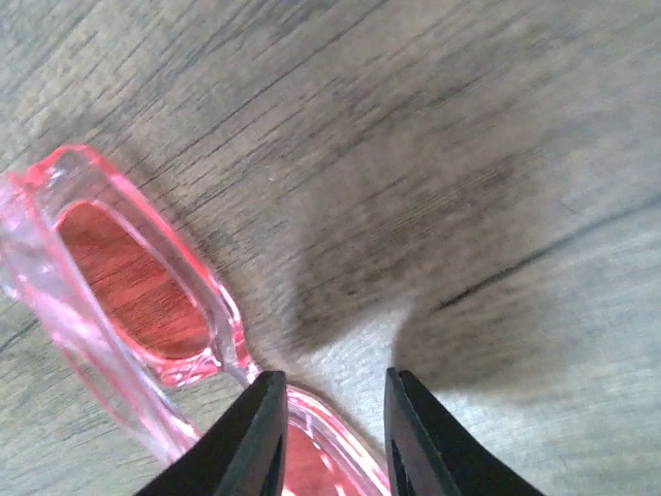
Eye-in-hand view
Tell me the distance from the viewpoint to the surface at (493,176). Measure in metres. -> roughly 0.08 m
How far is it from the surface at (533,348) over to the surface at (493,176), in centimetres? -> roughly 4 cm
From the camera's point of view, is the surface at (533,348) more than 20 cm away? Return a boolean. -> false
